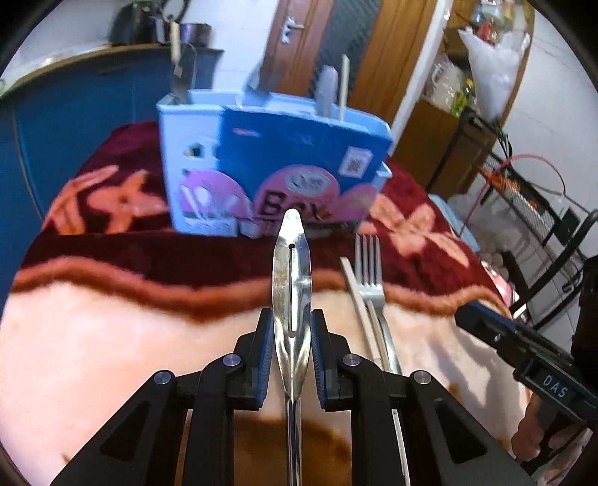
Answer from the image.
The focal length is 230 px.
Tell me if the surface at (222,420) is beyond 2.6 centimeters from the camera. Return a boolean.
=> true
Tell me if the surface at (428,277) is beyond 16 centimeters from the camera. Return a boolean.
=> true
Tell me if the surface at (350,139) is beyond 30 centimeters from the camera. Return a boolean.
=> false
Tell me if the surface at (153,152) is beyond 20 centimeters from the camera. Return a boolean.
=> true
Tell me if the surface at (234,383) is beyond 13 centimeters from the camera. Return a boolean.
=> false
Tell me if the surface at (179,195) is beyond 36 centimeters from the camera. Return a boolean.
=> false
